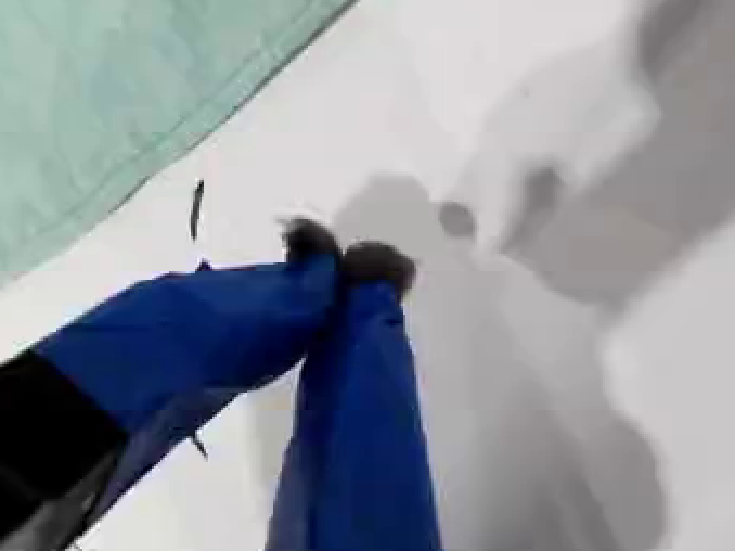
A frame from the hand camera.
I want to know how far the spot at pixel 387,61 is from the camera. I need it in m. 0.191
What is the distance between the spot at pixel 690,235 and the spot at pixel 170,152, measured point to point (m)? 0.103
Which is further off, the spot at pixel 536,53 or the spot at pixel 170,152? spot at pixel 170,152
From the camera's viewpoint, is the spot at pixel 376,170 closer in than the spot at pixel 690,235? True or false? False.
What's the camera depth reading for the spot at pixel 339,70 (m)? 0.196
How far off is the spot at pixel 460,59 from whoever took this picture (m)? 0.183
